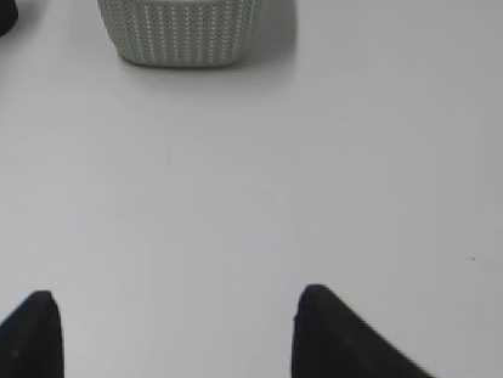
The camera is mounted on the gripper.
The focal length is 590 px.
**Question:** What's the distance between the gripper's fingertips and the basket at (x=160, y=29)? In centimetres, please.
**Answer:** 38.9

